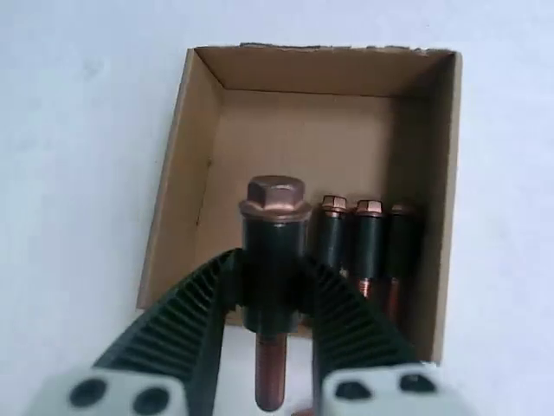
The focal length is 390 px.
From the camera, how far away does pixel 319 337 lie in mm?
94

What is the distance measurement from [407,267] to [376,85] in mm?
110

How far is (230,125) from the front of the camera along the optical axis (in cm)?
27.1

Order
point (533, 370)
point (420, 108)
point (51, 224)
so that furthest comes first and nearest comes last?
point (51, 224), point (420, 108), point (533, 370)

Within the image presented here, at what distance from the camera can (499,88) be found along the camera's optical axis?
0.242 metres

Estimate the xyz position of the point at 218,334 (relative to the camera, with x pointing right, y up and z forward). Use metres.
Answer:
(-0.018, -0.035, 0.108)

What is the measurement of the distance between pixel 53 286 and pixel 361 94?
0.250 meters

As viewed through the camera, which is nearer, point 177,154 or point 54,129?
point 177,154

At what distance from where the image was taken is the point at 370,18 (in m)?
0.267

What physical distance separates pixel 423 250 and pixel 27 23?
36.4cm

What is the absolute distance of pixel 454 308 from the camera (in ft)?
0.732

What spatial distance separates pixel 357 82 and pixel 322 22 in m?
0.065

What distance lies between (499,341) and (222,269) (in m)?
0.174

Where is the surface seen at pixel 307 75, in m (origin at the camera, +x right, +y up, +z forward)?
(0.014, 0.082, 0.241)

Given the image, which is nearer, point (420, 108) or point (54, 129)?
point (420, 108)

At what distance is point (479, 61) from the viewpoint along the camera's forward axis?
0.811ft

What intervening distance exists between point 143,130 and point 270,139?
0.097 meters

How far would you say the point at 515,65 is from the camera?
0.794 ft

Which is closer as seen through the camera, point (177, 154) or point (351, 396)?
point (351, 396)

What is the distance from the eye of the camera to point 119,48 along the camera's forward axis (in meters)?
0.305

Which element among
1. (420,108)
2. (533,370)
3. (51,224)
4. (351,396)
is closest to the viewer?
(351,396)

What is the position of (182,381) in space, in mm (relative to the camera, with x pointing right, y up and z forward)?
(-21, -35, 80)

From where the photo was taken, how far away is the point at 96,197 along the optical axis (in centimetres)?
28.4
